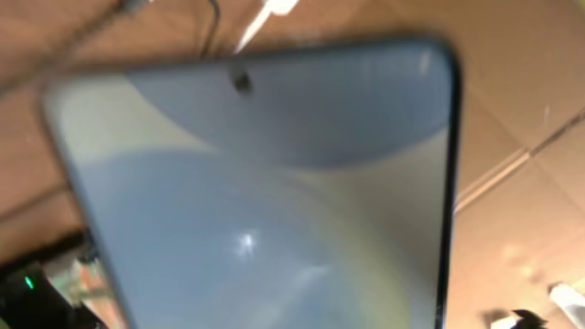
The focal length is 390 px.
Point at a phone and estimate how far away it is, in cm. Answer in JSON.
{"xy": [263, 165], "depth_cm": 7.4}
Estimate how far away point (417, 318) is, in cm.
9.1
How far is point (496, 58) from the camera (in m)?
0.758
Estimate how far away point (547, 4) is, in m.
0.715
